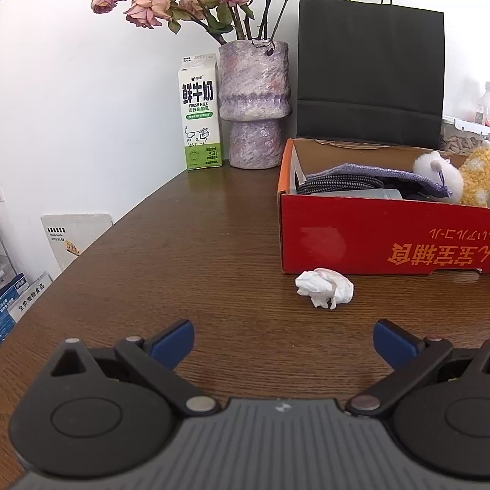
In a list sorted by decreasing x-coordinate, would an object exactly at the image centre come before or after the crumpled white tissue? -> After.
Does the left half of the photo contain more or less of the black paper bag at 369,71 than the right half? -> Less.
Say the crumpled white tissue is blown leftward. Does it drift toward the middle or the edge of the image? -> The middle.
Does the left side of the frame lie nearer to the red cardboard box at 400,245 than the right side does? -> No.
